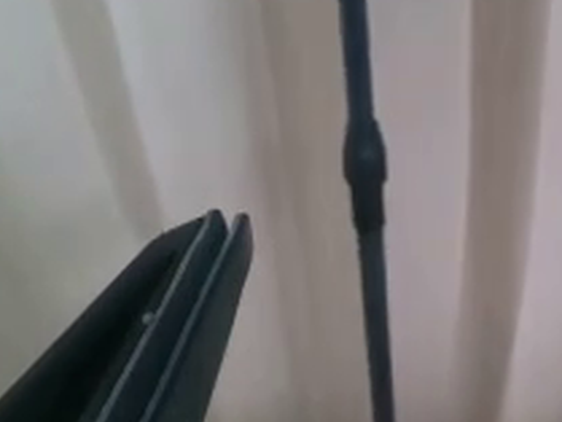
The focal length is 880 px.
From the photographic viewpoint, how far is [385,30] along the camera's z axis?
900mm

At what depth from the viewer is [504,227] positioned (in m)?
1.021

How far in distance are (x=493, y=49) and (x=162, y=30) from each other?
1.092 ft

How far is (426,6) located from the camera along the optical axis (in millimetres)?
890

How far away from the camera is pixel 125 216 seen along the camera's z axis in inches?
44.34

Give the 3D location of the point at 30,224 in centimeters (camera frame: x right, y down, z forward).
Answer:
(-28.5, 1.8, 115.4)

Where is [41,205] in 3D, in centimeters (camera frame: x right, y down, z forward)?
(-26.8, -0.4, 113.4)

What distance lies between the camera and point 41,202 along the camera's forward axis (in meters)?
1.131

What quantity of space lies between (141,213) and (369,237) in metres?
0.440

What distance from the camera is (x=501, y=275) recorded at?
1.059 meters

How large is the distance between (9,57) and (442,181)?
18.45 inches

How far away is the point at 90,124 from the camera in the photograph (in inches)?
41.48

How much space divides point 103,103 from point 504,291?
502 millimetres

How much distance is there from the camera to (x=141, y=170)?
106.8 centimetres

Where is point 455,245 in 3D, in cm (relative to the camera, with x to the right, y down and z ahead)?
(21.5, 4.1, 108.4)

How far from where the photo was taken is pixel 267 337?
4.046ft
